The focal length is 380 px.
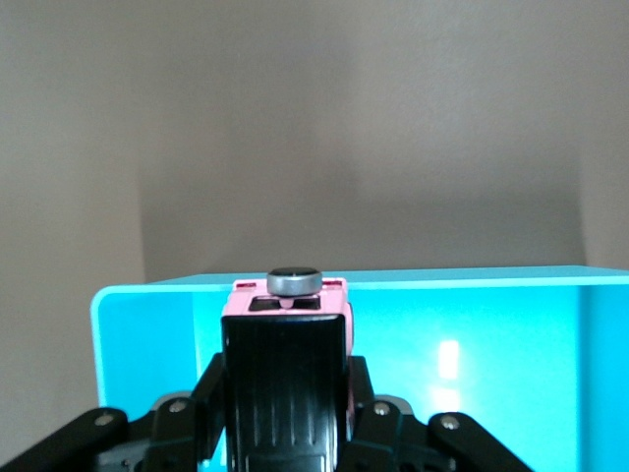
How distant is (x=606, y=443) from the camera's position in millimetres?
253

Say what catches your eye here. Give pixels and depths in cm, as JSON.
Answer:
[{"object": "jeep toy", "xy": [287, 304], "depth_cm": 13.8}]

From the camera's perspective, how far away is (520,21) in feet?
0.866

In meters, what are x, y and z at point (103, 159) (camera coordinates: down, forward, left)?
(-0.064, 0.311, 0.175)

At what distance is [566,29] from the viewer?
0.855ft

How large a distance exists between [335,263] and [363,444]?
0.201 m

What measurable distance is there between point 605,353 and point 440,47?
238mm

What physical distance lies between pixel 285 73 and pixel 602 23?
0.728ft

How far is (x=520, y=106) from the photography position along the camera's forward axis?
0.268m

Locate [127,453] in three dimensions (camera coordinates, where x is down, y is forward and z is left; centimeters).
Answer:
(5.9, 10.3, 5.2)

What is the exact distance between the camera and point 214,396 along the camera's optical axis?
0.130 meters

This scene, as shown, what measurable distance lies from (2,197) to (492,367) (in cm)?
42.5

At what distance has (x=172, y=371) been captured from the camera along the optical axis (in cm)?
27.5

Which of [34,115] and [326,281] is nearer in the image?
[326,281]

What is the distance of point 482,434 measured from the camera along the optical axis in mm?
102

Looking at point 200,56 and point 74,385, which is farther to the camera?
point 74,385

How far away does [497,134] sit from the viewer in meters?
0.271

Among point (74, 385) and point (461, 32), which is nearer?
point (461, 32)
